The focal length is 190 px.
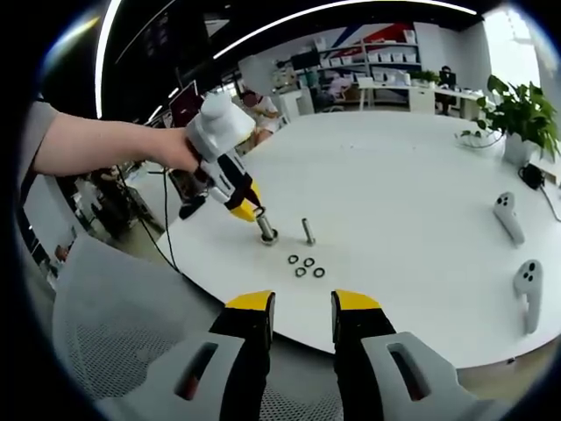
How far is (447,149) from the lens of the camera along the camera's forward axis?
1.523 feet

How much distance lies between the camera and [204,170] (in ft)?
0.756

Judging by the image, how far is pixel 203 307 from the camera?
288mm

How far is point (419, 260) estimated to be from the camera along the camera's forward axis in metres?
0.247

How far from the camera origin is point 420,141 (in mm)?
543

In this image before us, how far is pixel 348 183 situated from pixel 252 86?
5.458 meters

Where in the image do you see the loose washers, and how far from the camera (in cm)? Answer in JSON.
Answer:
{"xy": [308, 262], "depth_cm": 31.0}

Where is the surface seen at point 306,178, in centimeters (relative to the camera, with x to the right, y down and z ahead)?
(3.5, -9.2, 52.2)

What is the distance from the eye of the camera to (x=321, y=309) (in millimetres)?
240

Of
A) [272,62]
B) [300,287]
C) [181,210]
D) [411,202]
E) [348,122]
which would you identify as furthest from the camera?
[272,62]

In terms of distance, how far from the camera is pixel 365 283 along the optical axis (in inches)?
9.87

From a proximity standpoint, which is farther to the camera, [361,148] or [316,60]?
[316,60]

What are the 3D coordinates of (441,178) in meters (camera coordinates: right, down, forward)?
(0.388, -0.086, 0.371)

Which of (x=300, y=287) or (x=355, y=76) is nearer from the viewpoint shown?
(x=300, y=287)

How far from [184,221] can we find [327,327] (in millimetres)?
530

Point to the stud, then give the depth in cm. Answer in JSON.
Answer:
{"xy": [308, 230], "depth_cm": 31.6}

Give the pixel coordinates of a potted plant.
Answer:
(517, 110)

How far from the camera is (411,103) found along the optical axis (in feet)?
6.952

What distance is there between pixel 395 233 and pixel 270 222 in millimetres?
266

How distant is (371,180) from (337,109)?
186.48 inches
